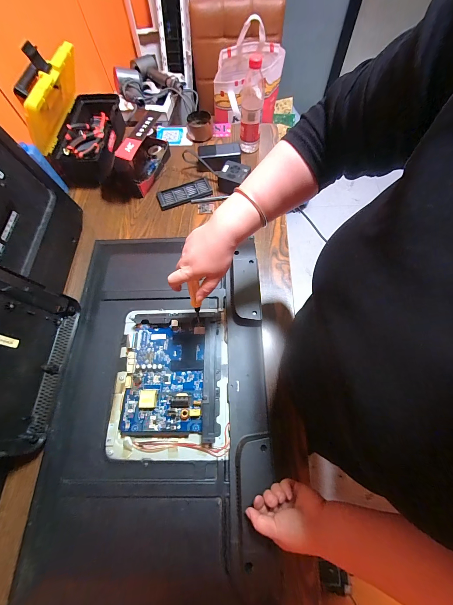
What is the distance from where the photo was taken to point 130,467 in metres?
0.416

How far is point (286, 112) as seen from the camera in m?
1.442

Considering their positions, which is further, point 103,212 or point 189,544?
point 103,212

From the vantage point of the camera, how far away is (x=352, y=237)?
0.829 feet

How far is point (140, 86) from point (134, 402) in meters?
1.068

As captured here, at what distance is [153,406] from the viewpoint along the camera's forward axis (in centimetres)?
43.9

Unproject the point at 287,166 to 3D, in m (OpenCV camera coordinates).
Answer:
(0.073, -0.164, 0.301)

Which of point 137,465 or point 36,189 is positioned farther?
point 36,189

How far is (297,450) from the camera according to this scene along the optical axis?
0.416 meters

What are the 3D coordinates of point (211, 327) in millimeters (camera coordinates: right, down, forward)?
(-30, 50, 490)

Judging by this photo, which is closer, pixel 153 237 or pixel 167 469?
pixel 167 469

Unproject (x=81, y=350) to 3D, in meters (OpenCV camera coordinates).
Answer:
(-0.300, 0.099, 0.515)

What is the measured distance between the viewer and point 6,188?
48.2cm

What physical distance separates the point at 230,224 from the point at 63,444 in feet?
1.556

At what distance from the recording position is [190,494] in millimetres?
398

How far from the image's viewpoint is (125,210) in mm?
684

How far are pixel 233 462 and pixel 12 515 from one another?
37.7 centimetres

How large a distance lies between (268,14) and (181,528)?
1488 millimetres

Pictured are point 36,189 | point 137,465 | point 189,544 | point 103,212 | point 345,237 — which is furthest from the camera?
point 103,212

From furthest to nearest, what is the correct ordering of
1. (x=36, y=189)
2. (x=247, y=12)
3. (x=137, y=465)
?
(x=247, y=12), (x=36, y=189), (x=137, y=465)

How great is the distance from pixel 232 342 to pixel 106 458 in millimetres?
294

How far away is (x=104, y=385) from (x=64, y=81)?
0.763 metres

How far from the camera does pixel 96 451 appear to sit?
0.427 metres
